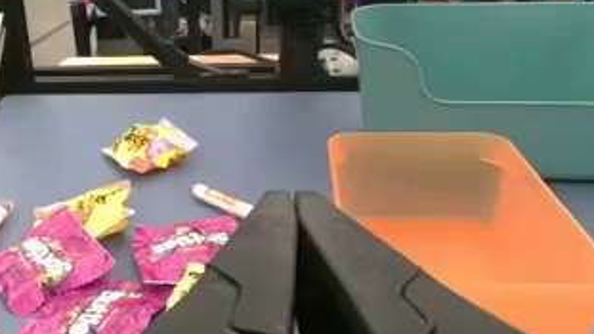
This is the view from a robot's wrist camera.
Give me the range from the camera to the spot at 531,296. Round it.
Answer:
30 cm
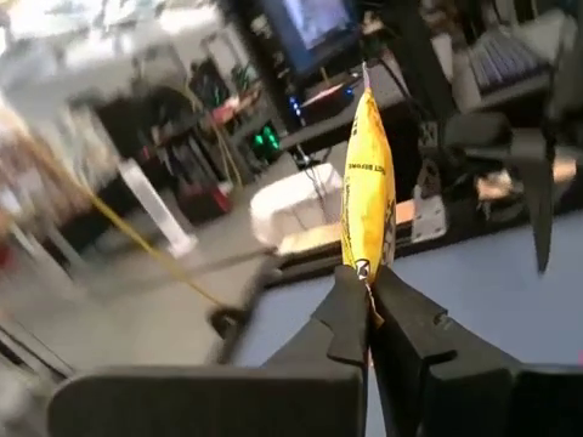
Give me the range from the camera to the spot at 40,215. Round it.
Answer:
411 cm
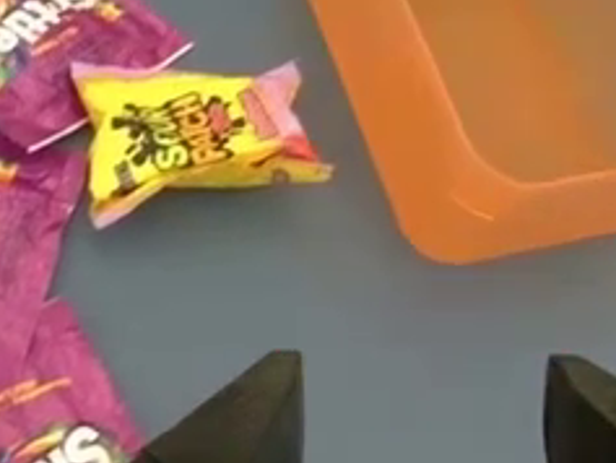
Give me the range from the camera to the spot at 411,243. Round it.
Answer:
30 cm
